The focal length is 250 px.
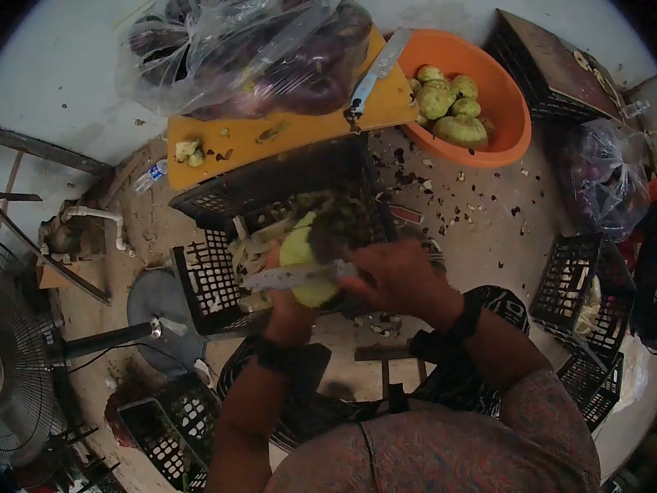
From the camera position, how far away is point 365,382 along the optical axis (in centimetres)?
70.1

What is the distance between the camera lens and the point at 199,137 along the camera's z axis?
1.627ft

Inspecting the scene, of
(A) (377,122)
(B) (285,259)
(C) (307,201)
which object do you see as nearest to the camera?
(B) (285,259)

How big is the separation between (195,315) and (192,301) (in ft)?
0.11

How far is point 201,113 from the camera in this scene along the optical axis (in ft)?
1.22

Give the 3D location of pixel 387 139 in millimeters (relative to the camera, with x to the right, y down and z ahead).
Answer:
(188, -344, 744)

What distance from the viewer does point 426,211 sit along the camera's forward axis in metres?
0.73

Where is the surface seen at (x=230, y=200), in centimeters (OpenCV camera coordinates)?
(-26.2, -12.5, 63.6)

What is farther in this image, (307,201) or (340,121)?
(307,201)

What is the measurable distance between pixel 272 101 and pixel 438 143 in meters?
0.40

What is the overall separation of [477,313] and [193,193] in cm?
60.2

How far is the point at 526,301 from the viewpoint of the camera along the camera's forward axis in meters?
0.67

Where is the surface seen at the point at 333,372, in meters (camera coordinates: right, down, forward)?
(0.017, 0.388, 0.714)

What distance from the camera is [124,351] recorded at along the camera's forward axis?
801 millimetres

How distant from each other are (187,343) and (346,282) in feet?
2.35

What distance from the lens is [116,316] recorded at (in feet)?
2.54

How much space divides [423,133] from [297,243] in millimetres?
475

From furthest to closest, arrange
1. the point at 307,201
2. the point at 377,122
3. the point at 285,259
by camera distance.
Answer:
the point at 307,201 → the point at 377,122 → the point at 285,259

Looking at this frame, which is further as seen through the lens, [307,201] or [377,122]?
[307,201]

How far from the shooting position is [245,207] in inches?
27.75

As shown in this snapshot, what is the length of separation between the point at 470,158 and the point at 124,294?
4.218 ft

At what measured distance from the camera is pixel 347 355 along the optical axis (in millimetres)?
718
